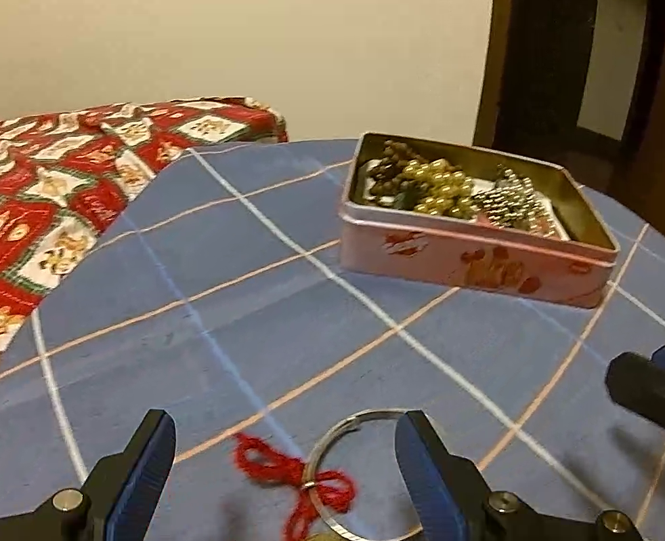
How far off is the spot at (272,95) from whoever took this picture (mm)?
1429 millimeters.
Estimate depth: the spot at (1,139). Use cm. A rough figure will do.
56 centimeters.
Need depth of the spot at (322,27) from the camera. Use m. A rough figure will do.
1.25 meters.
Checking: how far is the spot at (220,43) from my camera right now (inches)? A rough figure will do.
52 inches.
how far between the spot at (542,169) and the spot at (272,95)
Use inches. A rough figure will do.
50 inches.
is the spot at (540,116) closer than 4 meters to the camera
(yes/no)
Yes.
